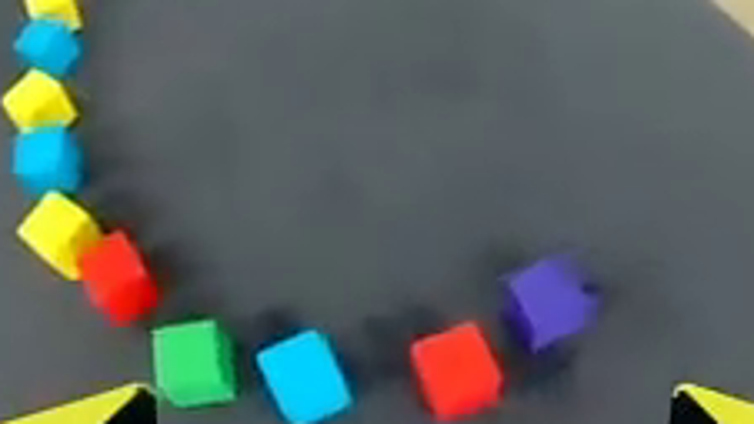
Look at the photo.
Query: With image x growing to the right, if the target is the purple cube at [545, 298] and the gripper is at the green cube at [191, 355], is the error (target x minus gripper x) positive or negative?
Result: positive
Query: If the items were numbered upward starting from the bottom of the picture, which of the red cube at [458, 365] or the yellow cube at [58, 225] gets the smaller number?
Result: the red cube
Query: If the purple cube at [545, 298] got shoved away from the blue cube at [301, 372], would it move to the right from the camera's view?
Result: yes
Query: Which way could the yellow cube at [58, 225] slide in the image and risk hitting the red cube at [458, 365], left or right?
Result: right
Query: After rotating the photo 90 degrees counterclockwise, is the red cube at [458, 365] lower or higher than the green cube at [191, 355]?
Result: higher
